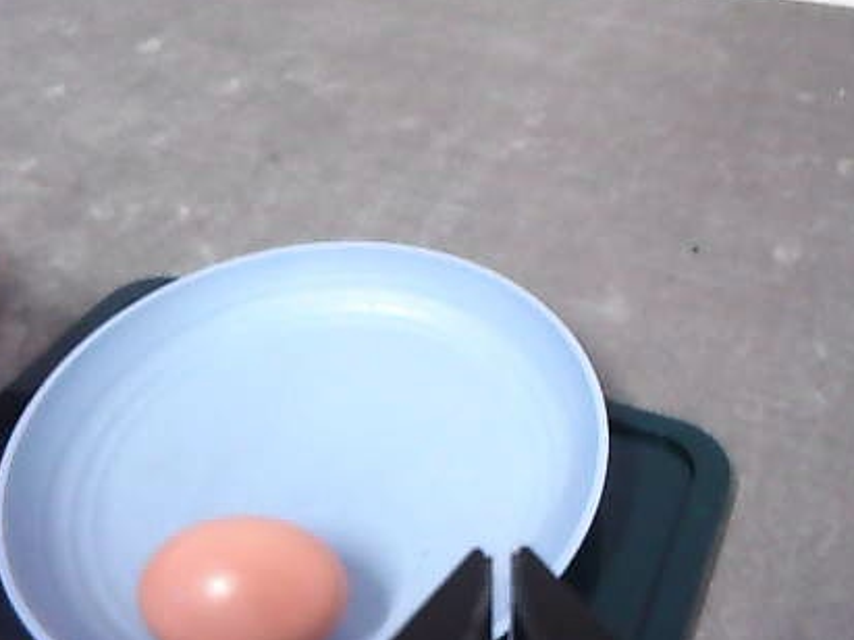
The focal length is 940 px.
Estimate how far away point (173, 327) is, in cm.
36.3
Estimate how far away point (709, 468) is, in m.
0.330
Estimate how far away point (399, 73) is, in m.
0.565
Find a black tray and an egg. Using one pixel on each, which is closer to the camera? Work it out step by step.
Black tray: pixel (643, 562), depth ≈ 30.7 cm
Egg: pixel (242, 593), depth ≈ 25.5 cm
Depths: 25.5 < 30.7
Closer: egg
